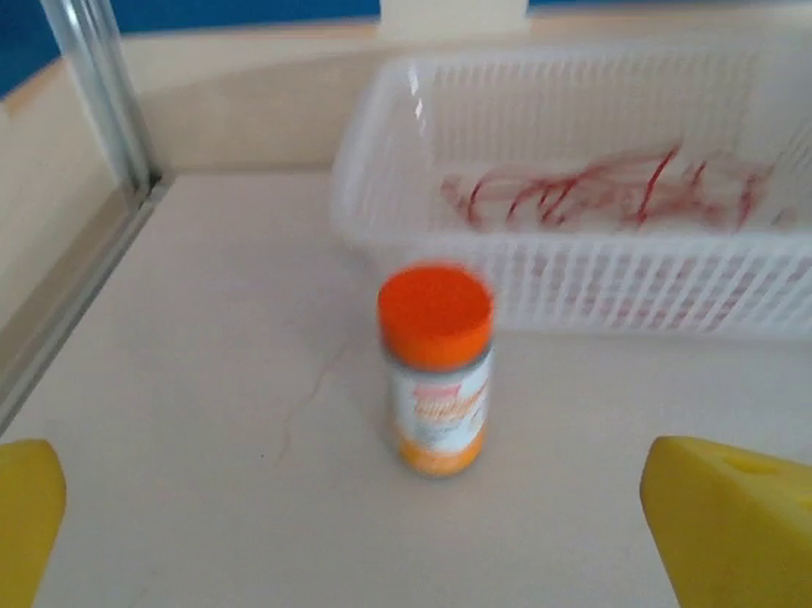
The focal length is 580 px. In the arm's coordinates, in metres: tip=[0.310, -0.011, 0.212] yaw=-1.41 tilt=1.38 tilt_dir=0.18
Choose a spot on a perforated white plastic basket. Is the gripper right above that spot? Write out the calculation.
Perforated white plastic basket: pixel (436, 115)
Spot straight below the gripper: below the image
Gap right in the image ≈ 0.067 m
Gap up in the image ≈ 0.425 m
Image right, in the arm's axes = (cos(yaw), sin(yaw)) = (cos(-1.41), sin(-1.41)) = (0.160, -0.987)
Image up, in the arm's axes = (-sin(yaw), cos(yaw)) = (0.987, 0.160)
Move = gap right × image right + gap up × image up = 0.067 × (0.160, -0.987) + 0.425 × (0.987, 0.160) = (0.430, 0.002) m
New position = tip + move = (0.310, -0.011) + (0.430, 0.002) = (0.740, -0.009) m
Length of the move = √(0.430² + 0.002²) = 0.430 m
Lined up (within 0.02 m)? 0.430 ≥ 0.02, so no
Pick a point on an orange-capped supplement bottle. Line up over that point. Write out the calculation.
Orange-capped supplement bottle: pixel (436, 306)
Spot straight below the gripper: below the image
Gap right in the image ≈ 0.031 m
Gap up in the image ≈ 0.134 m
Image right, in the arm's axes = (cos(yaw), sin(yaw)) = (cos(-1.41), sin(-1.41)) = (0.160, -0.987)
Image up, in the arm's axes = (-sin(yaw), cos(yaw)) = (0.987, 0.160)
Move = gap right × image right + gap up × image up = 0.031 × (0.160, -0.987) + 0.134 × (0.987, 0.160) = (0.137, -0.009) m
New position = tip + move = (0.310, -0.011) + (0.137, -0.009) = (0.447, -0.020) m
Length of the move = √(0.137² + (-0.009)²) = 0.137 m
Lined up before the move (within 0.02 m)? 0.137 ≥ 0.02, so no
